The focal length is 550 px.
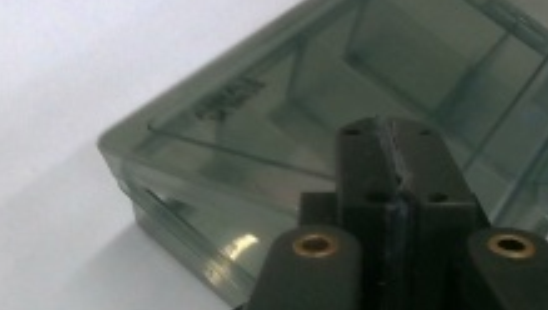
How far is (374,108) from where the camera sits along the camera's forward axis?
0.265m

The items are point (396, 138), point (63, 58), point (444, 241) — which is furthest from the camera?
point (63, 58)

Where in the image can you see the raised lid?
(466, 51)

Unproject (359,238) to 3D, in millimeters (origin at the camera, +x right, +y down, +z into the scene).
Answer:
(14, 14, 88)

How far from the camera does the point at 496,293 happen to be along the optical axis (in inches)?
2.59

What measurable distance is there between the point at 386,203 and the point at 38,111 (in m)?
0.199

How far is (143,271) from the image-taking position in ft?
0.687

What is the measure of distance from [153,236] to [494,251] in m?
0.161

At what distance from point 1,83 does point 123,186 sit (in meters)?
0.101

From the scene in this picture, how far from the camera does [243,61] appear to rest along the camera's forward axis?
0.734 feet

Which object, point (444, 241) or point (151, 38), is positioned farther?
point (151, 38)

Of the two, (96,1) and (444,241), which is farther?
(96,1)

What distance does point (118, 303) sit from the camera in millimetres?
201

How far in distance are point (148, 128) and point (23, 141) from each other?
0.239 feet

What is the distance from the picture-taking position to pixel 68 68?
262 mm

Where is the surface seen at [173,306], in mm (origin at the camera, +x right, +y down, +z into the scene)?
(-37, 56, 203)

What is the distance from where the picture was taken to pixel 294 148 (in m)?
0.243

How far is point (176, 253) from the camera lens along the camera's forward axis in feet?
0.688
